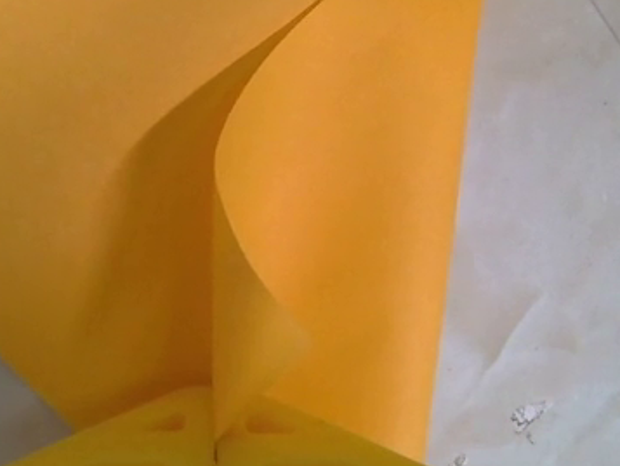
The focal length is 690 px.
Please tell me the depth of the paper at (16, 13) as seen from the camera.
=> 7.4cm
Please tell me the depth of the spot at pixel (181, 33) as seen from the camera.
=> 8.3cm
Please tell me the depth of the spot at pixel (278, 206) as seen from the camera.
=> 9.3cm
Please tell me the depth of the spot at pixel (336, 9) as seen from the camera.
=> 9.1cm
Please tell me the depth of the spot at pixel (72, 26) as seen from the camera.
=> 7.7cm
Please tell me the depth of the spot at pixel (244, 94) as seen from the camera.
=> 8.8cm
